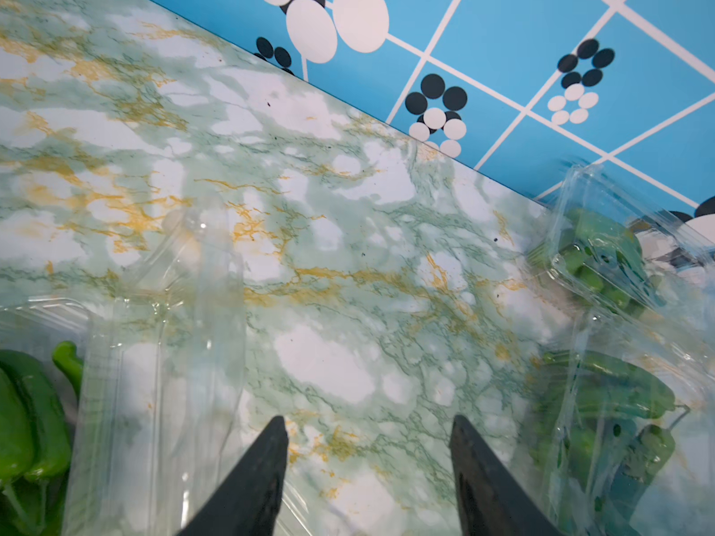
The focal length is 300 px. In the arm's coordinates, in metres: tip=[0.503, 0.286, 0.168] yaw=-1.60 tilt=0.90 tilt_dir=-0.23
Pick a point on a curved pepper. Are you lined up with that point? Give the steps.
Curved pepper: pixel (2, 434)
Going straight down, the gripper lands at: (311, 414)
Error right in the picture ≈ -0.164 m
Error up in the picture ≈ -0.009 m
Picture right, in the arm's axes = (cos(yaw), sin(yaw)) = (cos(-1.60), sin(-1.60)) = (-0.029, -1.000)
Picture up, in the arm's axes = (-sin(yaw), cos(yaw)) = (1.000, -0.029)
Move = error right × picture right + error up × picture up = -0.164 × (-0.029, -1.000) + (-0.009) × (1.000, -0.029) = (-0.004, 0.164) m
Goal = tip + move = (0.503, 0.286) + (-0.004, 0.164) = (0.499, 0.450) m
Length of the move = √((-0.004)² + 0.164²) = 0.164 m
Lined up (within 0.02 m)? 0.164 ≥ 0.02, so no
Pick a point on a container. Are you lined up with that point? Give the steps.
Container: pixel (625, 454)
Going straight down, the gripper lands at: (311, 414)
Error right in the picture ≈ 0.235 m
Error up in the picture ≈ -0.024 m
Picture right, in the arm's axes = (cos(yaw), sin(yaw)) = (cos(-1.60), sin(-1.60)) = (-0.029, -1.000)
Picture up, in the arm's axes = (-sin(yaw), cos(yaw)) = (1.000, -0.029)
Move = error right × picture right + error up × picture up = 0.235 × (-0.029, -1.000) + (-0.024) × (1.000, -0.029) = (-0.031, -0.234) m
Goal = tip + move = (0.503, 0.286) + (-0.031, -0.234) = (0.472, 0.052) m
Length of the move = √((-0.031)² + (-0.234)²) = 0.236 m
Lined up (within 0.02 m)? 0.236 ≥ 0.02, so no
